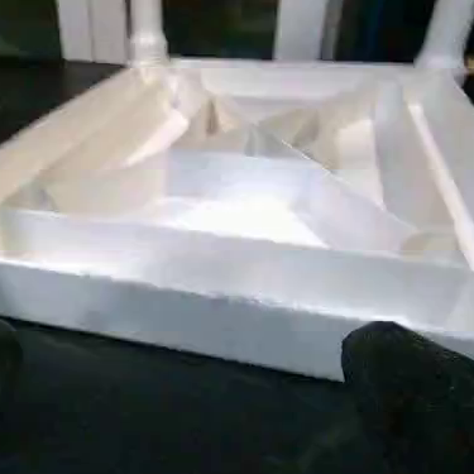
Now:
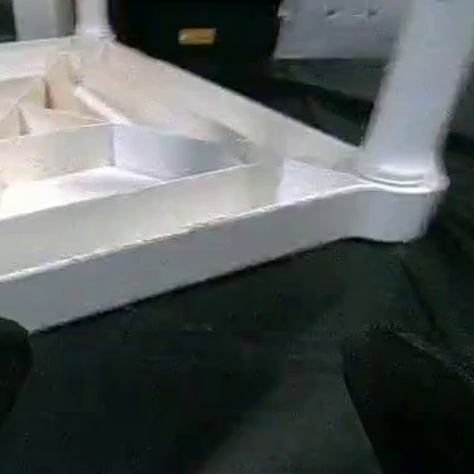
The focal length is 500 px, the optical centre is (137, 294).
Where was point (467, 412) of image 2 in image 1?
on the gripper
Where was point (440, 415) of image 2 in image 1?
on the gripper
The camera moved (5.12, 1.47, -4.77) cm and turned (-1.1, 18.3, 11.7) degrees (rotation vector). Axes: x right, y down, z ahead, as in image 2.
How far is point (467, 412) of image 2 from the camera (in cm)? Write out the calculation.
Same point in image 1: it moves with the camera, so can't triangulate
Depth by eye ≈ 6.8 cm
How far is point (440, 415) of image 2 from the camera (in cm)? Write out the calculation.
Same point in image 1: it moves with the camera, so can't triangulate
Depth by eye ≈ 7.2 cm
